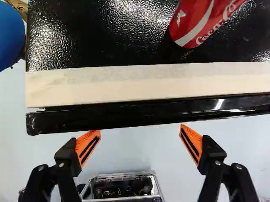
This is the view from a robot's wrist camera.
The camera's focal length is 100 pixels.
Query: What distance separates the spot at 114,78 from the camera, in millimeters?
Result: approximately 140 millimeters
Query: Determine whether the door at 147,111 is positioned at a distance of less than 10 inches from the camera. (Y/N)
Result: Y
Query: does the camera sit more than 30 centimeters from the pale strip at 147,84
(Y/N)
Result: N
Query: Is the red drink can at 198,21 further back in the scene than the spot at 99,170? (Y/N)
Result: N
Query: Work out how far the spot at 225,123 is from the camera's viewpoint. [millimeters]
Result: approximately 1005 millimeters
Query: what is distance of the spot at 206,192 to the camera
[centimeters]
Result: approximately 8.1 centimeters
